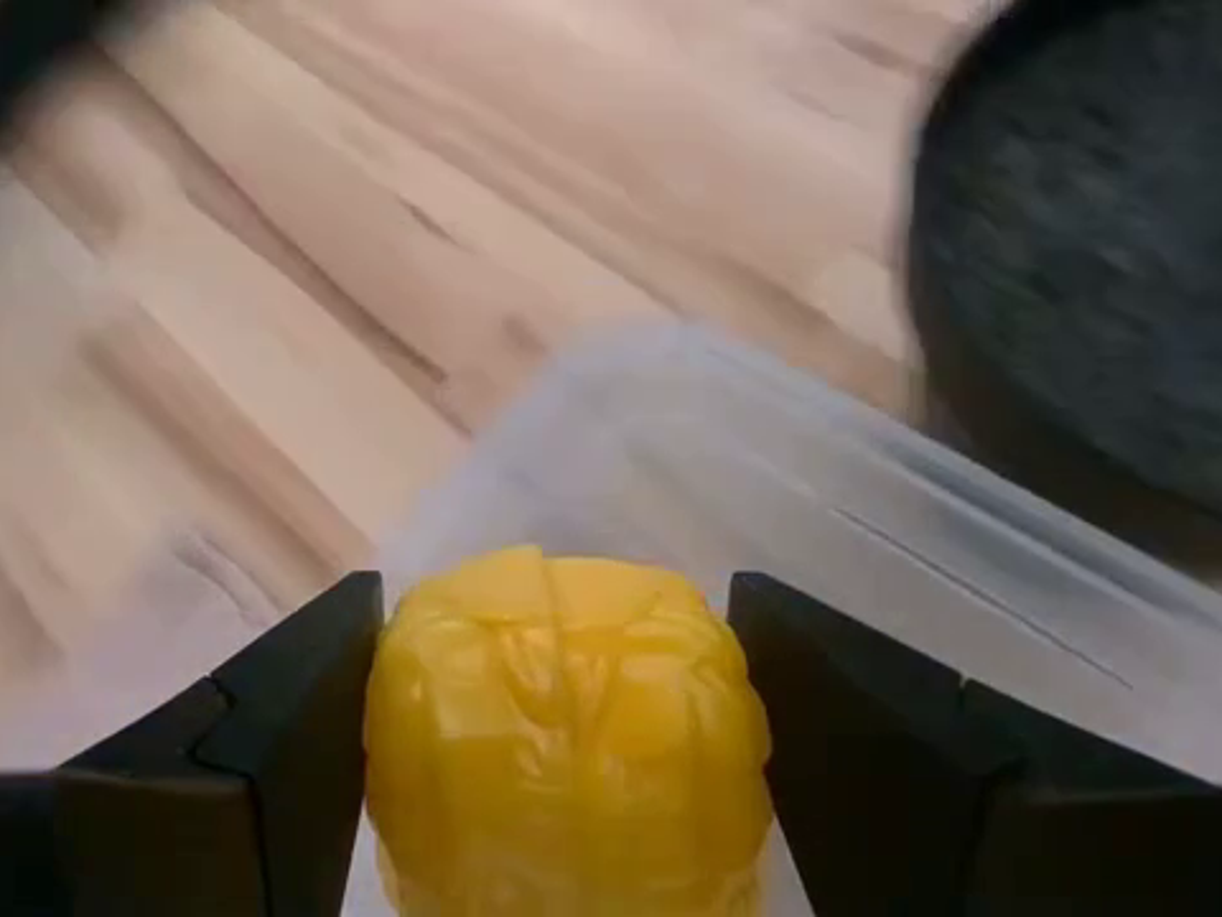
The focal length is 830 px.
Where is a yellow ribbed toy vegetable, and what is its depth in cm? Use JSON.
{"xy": [566, 724], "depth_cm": 8.0}
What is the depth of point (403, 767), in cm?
8.2
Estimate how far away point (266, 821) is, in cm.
6.1
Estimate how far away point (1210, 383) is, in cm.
13.3
